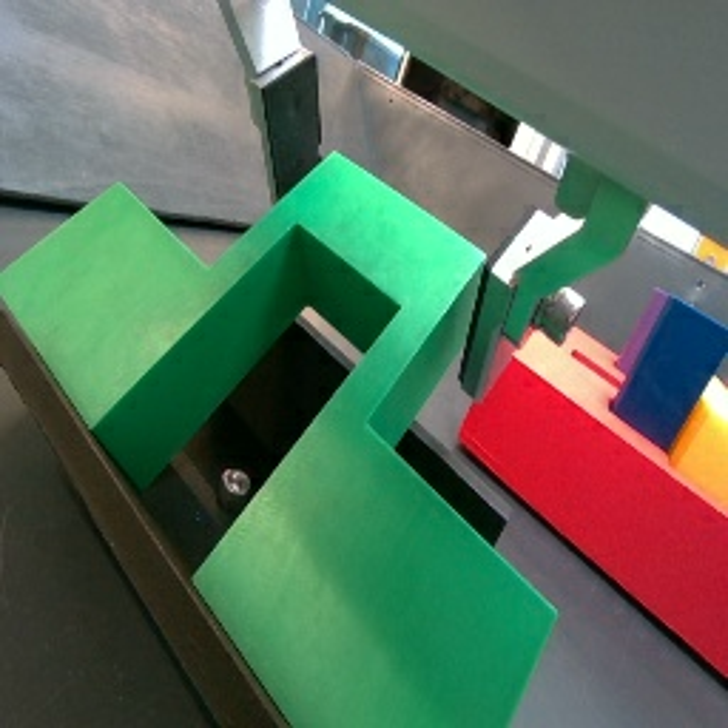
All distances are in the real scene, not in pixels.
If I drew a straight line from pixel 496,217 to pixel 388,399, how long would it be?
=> ~47.4 cm
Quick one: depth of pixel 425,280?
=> ~12.8 cm
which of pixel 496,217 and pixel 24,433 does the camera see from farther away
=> Pixel 496,217
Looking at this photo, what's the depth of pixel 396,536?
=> ~9.5 cm
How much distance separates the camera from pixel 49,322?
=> ~12.3 cm
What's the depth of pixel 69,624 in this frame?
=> ~10.4 cm
